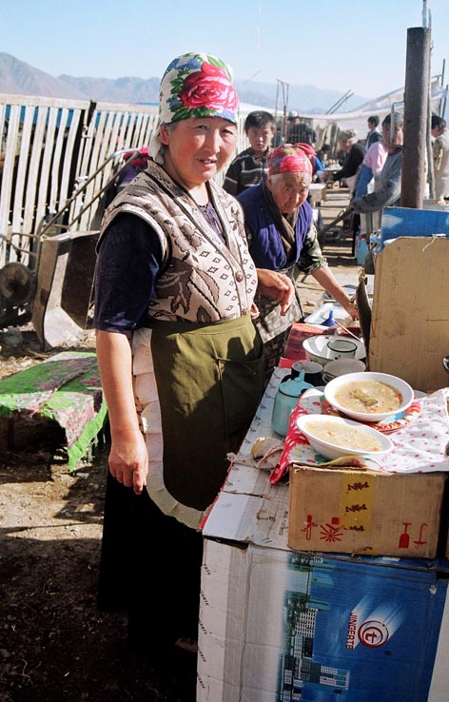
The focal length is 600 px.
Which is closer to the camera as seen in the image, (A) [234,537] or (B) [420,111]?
(A) [234,537]

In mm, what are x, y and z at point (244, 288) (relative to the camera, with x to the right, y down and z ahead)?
(67, -203, 1944)

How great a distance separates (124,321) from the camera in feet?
5.54

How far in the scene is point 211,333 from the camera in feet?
6.09

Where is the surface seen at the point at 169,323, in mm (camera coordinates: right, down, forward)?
(-166, -82, 1814)

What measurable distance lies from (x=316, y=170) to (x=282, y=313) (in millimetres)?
8945

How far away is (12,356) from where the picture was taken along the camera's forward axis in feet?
17.7

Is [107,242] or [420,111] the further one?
[420,111]

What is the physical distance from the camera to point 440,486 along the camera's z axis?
1.29m

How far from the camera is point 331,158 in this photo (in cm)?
2372

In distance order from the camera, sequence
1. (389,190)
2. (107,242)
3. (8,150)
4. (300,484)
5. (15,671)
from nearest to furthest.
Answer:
(300,484), (107,242), (15,671), (8,150), (389,190)

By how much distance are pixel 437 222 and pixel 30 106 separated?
184 inches

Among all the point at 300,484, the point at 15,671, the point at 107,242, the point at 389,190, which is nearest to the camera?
the point at 300,484

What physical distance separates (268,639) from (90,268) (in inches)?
187

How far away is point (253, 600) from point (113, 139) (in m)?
6.89

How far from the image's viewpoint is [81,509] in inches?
130

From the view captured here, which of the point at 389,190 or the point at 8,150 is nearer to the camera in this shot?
the point at 8,150

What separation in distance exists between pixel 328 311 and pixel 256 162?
9.20 ft

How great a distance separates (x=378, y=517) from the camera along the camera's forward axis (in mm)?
1321

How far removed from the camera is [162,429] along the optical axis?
189 centimetres

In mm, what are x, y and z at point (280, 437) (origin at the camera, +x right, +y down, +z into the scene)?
(177, 274, 1902)

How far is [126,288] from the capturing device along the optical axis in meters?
1.66

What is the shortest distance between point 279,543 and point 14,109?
5429mm
